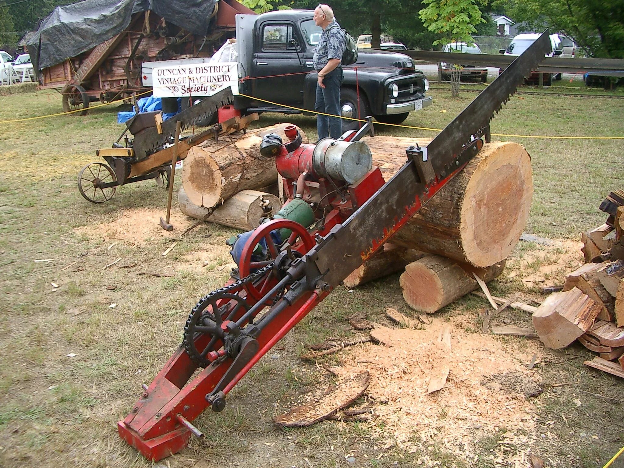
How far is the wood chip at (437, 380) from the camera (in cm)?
330.3
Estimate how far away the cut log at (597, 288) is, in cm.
359.8
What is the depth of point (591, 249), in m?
4.367
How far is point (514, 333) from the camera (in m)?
3.826
